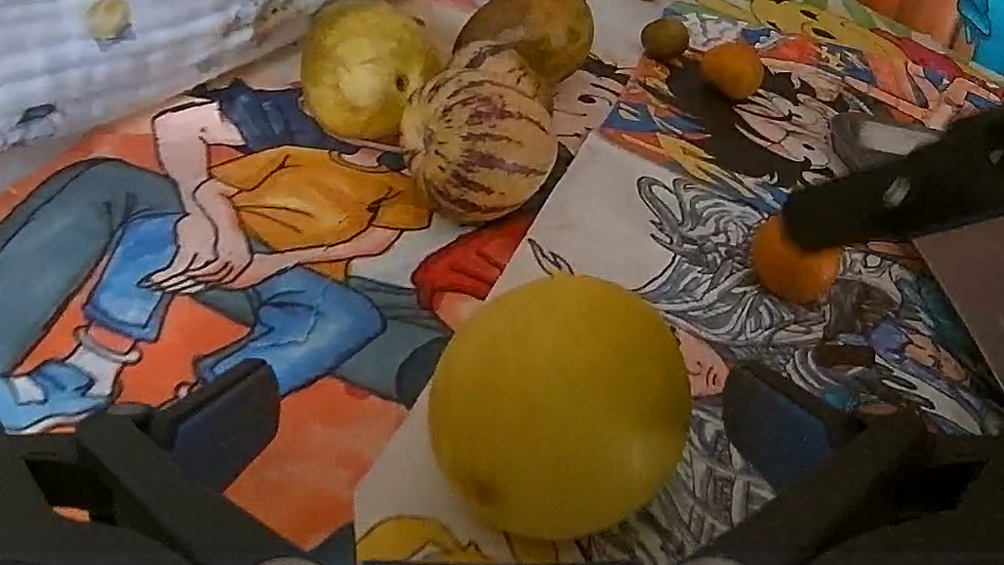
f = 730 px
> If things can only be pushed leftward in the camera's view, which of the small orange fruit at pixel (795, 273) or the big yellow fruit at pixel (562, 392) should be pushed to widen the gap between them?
The big yellow fruit
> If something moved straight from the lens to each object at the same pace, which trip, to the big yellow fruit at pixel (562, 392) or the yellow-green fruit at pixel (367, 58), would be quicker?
The big yellow fruit
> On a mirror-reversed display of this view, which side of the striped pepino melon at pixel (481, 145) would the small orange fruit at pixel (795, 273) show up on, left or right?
Left
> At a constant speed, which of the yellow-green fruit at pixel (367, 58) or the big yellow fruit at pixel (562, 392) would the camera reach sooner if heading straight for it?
The big yellow fruit
